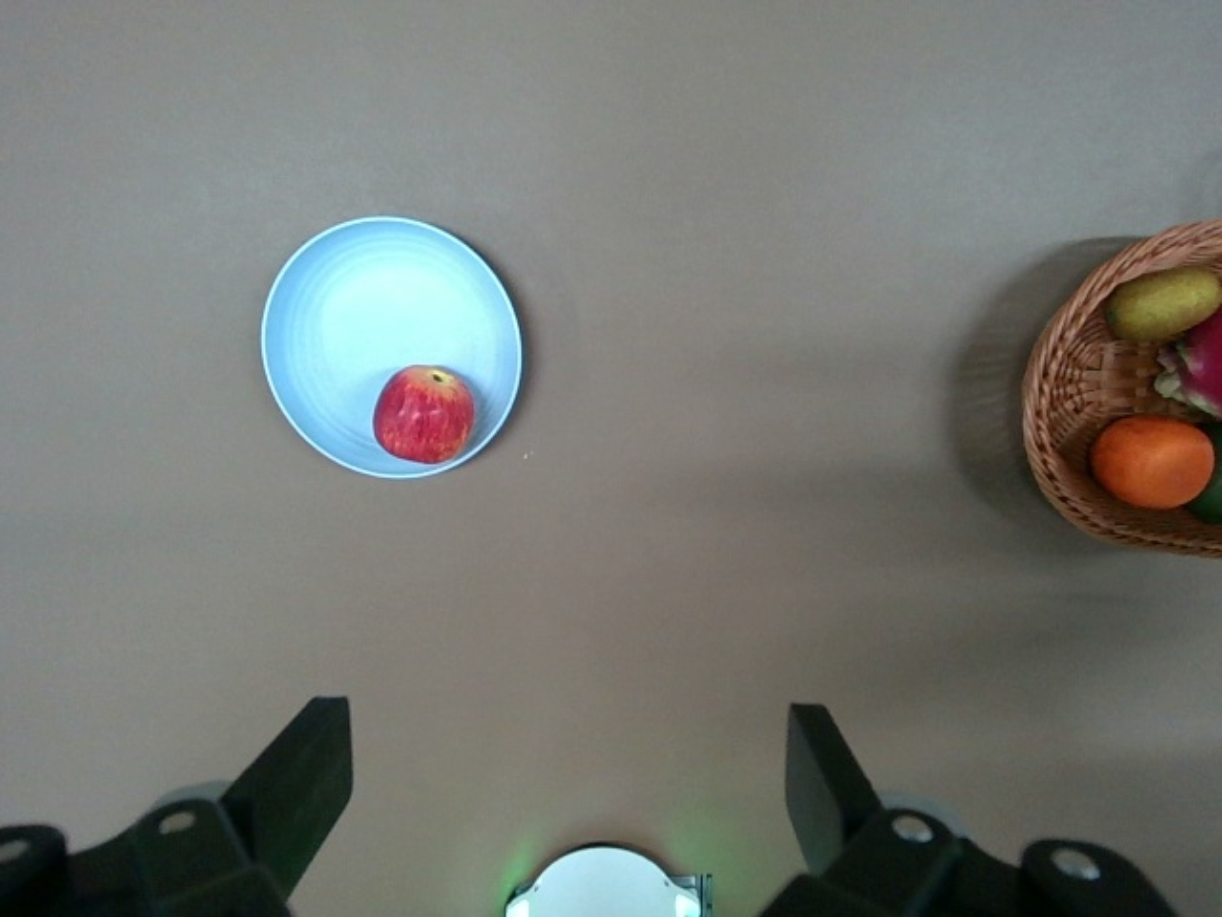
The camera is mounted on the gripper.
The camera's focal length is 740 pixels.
Working leftmost-first in the camera view, which should be grasped before the other, the apple or the dragon fruit near <1190, 377>?
Answer:
The apple.
If the image's left-right axis were reversed, which side of the dragon fruit near <1190, 377> would the apple be on: left or right?
Answer:
Right.
Placing ten identical items end to end, which would make the longer row: ten of the blue plate near <384, 295> or the apple?
Answer:
The blue plate.
When sorting by increasing size, is it an error if the apple comes earlier than the blue plate near <384, 295>?
Answer:
No.
